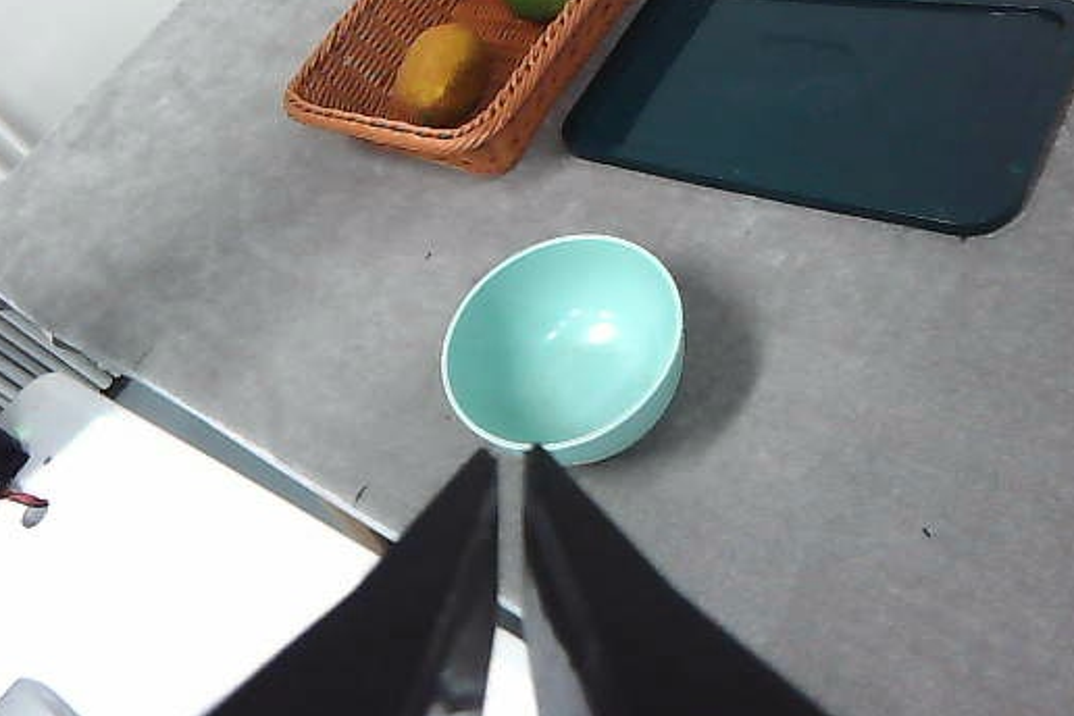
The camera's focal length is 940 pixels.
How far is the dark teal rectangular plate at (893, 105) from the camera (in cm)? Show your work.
Actual size ≈ 26.9 cm
Edge pixels: (585, 91), (1061, 119)
Size in pixels = √((1061 - 585)² + (119 - 91)²) = 477 px
Distance = focal length × actual size / size in pixels = 940 × 26.9 / 477 = 53.0 cm
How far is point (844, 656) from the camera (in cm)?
36.4
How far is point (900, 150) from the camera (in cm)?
49.4
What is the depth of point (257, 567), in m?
0.499
